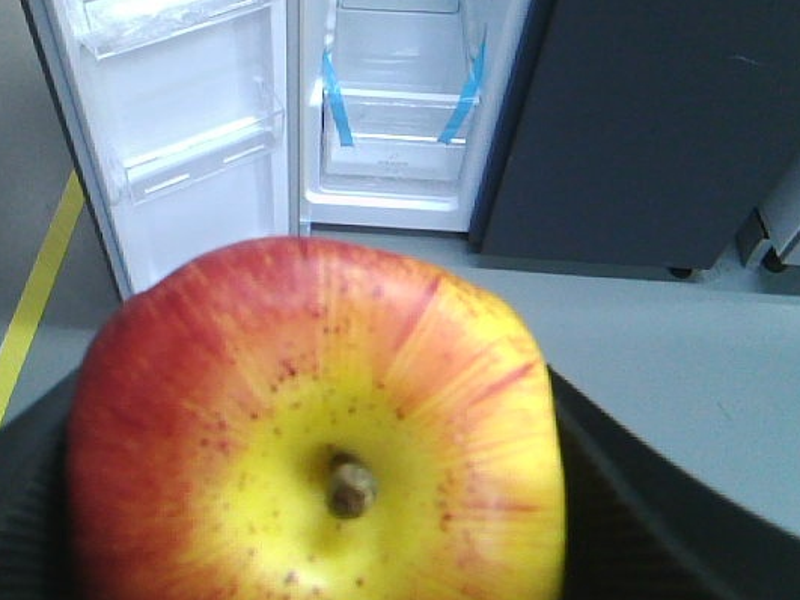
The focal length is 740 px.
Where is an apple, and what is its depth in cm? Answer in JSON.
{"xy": [317, 433], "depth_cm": 9.0}
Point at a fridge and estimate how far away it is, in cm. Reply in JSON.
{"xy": [396, 41], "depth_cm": 160.1}
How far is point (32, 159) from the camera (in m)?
1.755
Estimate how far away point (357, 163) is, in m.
1.535
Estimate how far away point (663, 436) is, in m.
1.333
